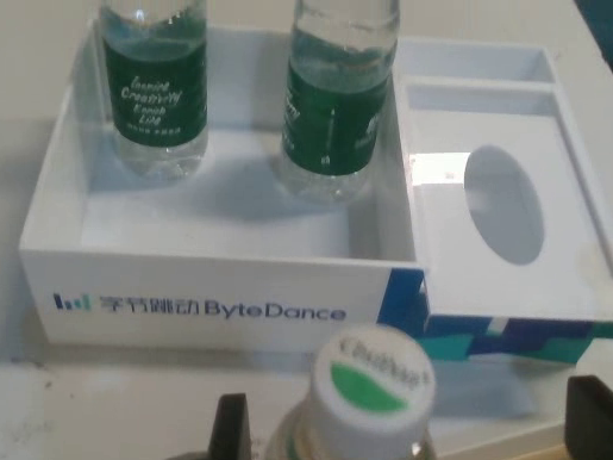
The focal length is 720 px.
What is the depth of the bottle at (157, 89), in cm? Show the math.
Physical size: about 5.8 cm
Edge pixels: (109, 90), (206, 89)
Size in pixels = sqrt((206 - 109)^2 + (90 - 89)^2) = 97 px
Depth = focal length * physical size / size in pixels = 720 * 5.8 / 97 = 43.1 cm
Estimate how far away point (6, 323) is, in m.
0.405
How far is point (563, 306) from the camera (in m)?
0.352
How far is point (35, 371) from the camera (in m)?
0.387
